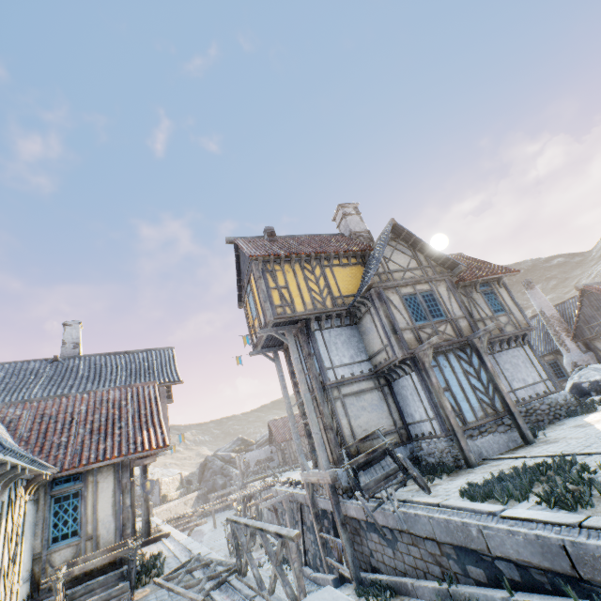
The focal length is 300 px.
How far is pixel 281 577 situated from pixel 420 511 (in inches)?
167

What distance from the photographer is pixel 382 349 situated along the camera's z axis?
12.4 metres

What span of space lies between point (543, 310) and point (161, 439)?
80.0ft

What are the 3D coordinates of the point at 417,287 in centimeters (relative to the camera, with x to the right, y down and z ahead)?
(508, -55, 1306)

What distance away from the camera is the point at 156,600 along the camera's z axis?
6.68 meters

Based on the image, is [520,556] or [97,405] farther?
[97,405]

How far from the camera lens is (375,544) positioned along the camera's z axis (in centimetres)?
916

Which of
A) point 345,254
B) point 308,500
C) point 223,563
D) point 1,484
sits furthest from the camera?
point 345,254

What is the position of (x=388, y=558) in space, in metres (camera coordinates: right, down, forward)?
(2.51, 7.36, 8.58)

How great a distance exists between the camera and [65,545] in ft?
28.2

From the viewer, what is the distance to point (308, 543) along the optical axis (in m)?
14.0

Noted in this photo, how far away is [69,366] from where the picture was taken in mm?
16438

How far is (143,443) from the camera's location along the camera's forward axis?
34.1ft

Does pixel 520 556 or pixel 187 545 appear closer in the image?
pixel 520 556

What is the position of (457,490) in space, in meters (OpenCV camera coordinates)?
(4.10, 4.96, 7.84)

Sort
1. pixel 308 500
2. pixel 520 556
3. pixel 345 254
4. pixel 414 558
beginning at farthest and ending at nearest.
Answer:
pixel 345 254, pixel 308 500, pixel 414 558, pixel 520 556

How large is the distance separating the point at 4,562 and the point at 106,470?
3.59 metres

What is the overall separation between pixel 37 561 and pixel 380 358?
489 inches

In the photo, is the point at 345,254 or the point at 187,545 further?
the point at 345,254

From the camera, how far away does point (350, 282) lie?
14680mm

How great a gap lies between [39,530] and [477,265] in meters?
21.4

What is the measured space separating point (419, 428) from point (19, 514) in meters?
12.3

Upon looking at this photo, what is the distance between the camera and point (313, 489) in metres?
12.8
